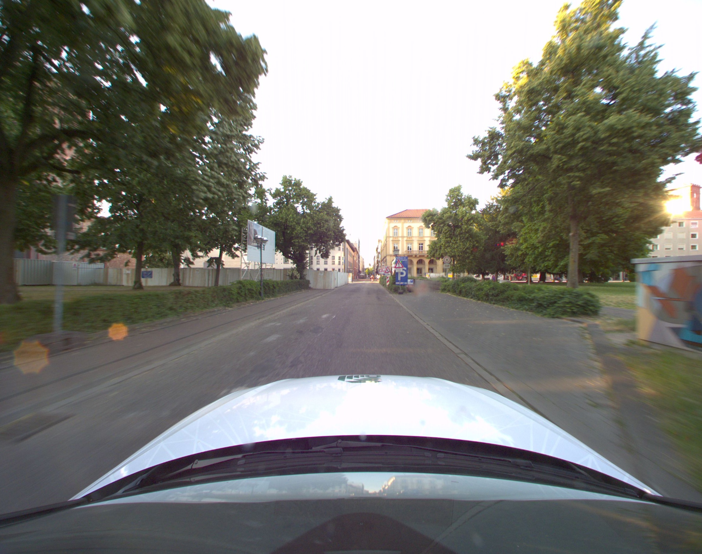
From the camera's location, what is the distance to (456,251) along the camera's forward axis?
3294 centimetres

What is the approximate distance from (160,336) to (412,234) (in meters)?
70.9

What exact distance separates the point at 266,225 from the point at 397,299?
1334 cm

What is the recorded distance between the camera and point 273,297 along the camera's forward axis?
57.0 ft

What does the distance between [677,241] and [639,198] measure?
94.1m

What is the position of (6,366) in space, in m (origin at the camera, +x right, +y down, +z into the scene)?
(-5.63, 1.45, 4.24)

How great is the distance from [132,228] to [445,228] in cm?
3157

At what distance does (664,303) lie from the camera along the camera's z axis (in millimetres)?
4772

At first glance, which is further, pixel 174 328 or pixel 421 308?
pixel 421 308

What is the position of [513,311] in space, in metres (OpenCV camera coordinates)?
(6.33, 1.43, 10.53)

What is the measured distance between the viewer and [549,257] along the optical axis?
72.4 feet

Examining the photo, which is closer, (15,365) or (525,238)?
(15,365)

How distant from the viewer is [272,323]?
28.7 feet

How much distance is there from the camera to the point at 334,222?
25189mm

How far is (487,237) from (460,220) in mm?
9078

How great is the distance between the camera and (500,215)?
16431mm

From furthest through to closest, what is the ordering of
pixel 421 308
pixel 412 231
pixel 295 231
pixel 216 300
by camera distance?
pixel 412 231, pixel 295 231, pixel 421 308, pixel 216 300

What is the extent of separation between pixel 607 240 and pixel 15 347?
28.0 m

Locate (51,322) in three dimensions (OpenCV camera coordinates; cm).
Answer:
(-631, 96, 544)

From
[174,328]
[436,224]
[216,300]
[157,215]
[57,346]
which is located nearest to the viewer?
[57,346]

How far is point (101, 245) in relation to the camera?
15.0m

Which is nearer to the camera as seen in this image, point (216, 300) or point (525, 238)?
point (216, 300)

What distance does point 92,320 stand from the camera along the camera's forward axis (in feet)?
21.0
